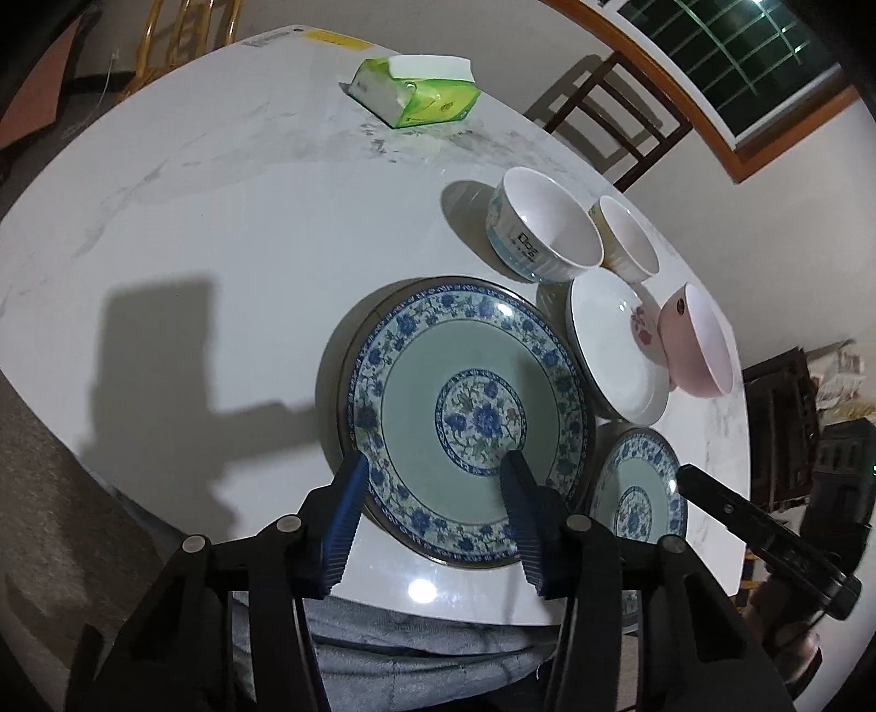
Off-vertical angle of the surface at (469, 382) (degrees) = 90°
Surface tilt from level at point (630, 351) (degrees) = 13°
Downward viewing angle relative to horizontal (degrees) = 57°
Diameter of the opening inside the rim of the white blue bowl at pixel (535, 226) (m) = 0.109 meters
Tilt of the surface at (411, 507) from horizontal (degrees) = 27°
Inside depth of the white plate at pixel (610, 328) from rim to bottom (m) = 0.029 meters
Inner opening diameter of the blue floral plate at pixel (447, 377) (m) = 0.179 meters
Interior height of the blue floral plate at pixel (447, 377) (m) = 0.016 meters
